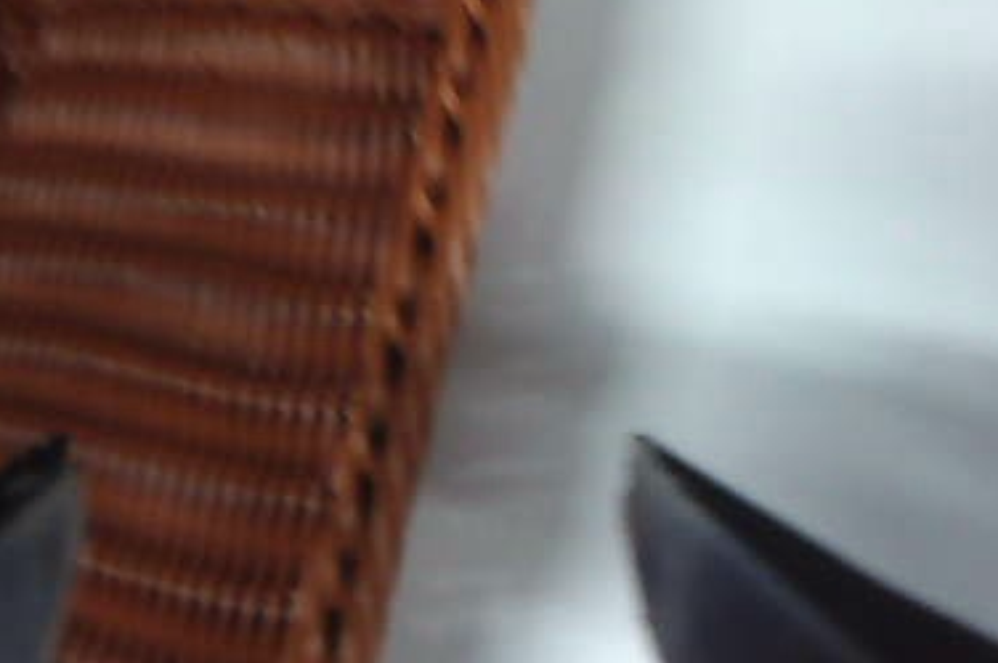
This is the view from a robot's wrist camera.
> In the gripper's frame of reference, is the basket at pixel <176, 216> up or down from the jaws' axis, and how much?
Down by 0.031 metres.
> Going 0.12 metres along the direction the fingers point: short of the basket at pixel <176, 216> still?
Yes.
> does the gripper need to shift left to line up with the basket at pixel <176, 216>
Yes.
